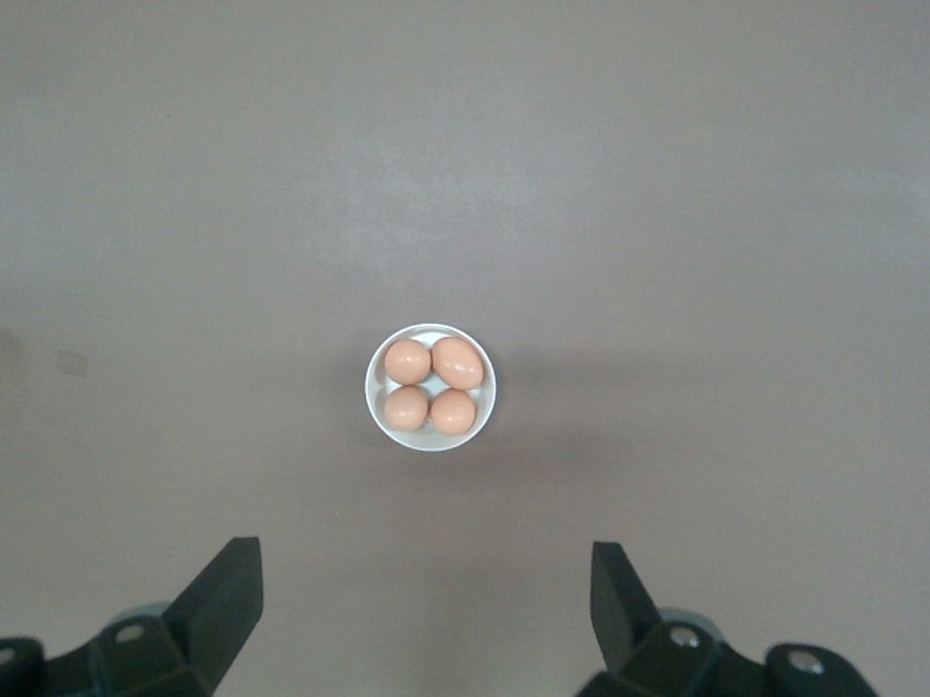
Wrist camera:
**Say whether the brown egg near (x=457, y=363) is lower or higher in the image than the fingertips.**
higher

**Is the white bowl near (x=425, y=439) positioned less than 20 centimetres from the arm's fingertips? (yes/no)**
no

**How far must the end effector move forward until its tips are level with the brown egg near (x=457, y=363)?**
roughly 13.8 inches

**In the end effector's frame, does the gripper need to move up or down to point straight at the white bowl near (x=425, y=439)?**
down

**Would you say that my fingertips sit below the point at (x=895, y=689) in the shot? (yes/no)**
no

